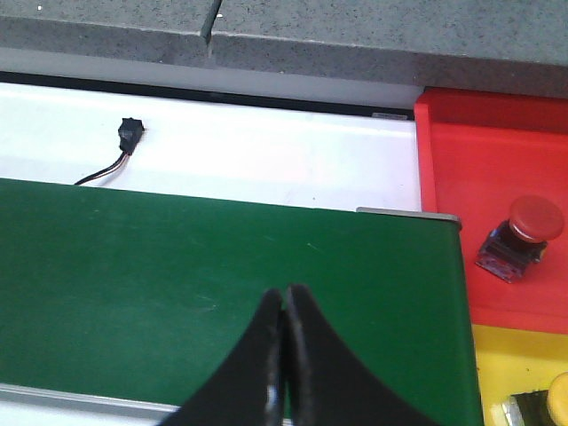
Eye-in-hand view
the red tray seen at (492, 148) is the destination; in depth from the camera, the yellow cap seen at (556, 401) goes farther
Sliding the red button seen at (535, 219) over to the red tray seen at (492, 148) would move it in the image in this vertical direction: up.
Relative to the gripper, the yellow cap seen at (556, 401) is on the right.
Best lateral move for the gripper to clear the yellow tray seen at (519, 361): left.
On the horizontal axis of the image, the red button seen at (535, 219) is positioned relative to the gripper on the right.
